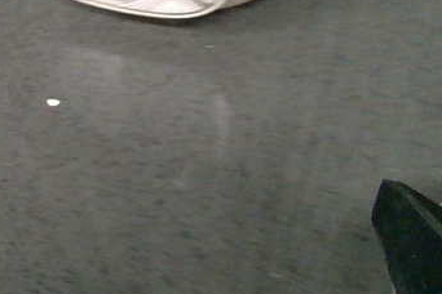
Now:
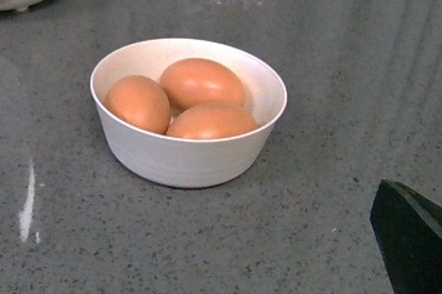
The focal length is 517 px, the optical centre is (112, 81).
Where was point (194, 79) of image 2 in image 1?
out of view
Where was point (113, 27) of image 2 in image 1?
[374, 52]
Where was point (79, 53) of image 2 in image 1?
[326, 112]
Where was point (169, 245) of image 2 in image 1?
out of view
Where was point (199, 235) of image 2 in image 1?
out of view
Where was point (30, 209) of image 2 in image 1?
out of view
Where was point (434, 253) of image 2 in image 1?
on the gripper
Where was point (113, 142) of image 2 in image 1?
out of view
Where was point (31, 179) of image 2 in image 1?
out of view
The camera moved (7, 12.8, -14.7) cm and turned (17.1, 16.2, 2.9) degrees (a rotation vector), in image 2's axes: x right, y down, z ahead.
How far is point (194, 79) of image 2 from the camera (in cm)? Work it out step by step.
Same point in image 1: out of view, so can't triangulate
Estimated depth ≈ 33.4 cm
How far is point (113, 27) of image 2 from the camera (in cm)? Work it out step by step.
Same point in image 1: (374, 52)
Lens distortion: small
Without the rotation = (374, 52) rotated by (-17.1, -16.2, -2.9) degrees = (215, 196)
Disparity in y = 196 − 27 = 169 px
Pixels from centre = 196 − 81 = 115 px
Depth = (focal length × move down − pixels from centre × move ahead) / disparity = (517 × 12.8 − 115 × (-14.7)) / 169 = (6617.6 − (-1690.5)) / 169 = 8308.1 / 169 = 49.2 cm
